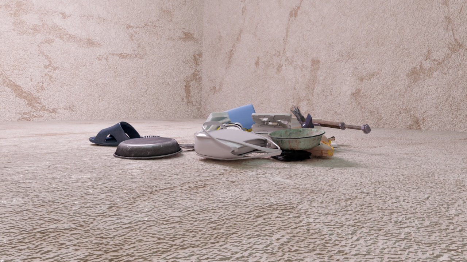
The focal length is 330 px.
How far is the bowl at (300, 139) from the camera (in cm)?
93.1
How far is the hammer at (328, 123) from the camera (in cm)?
114.6
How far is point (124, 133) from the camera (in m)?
1.096
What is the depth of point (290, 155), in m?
0.915
